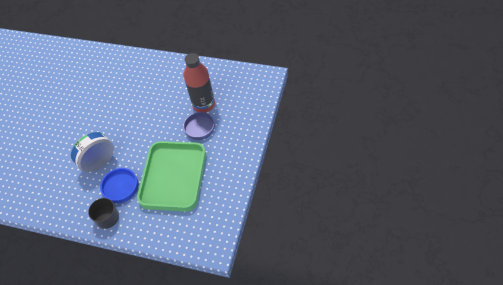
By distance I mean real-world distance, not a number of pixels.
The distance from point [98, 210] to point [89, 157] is 11.1cm.
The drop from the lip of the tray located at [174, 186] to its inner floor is 1.3cm.
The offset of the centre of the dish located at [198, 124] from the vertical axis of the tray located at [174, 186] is 13.2cm.
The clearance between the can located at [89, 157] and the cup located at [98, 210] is 8.2cm.
